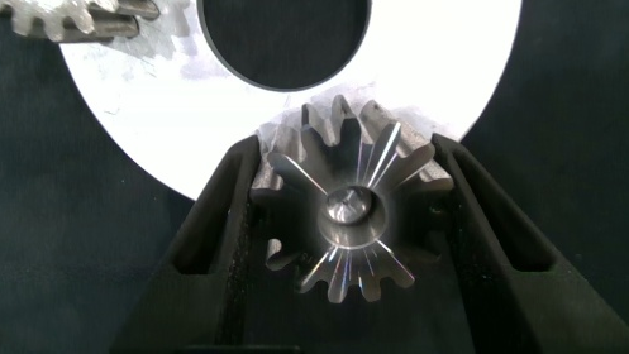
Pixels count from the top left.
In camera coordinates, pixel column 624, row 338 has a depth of 7 cm.
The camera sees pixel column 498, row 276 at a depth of 8 cm.
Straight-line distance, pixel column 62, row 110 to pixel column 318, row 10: 9 cm.
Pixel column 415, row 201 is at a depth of 10 cm.
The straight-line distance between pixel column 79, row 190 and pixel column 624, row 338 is 15 cm.
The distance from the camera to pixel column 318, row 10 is 12 cm.
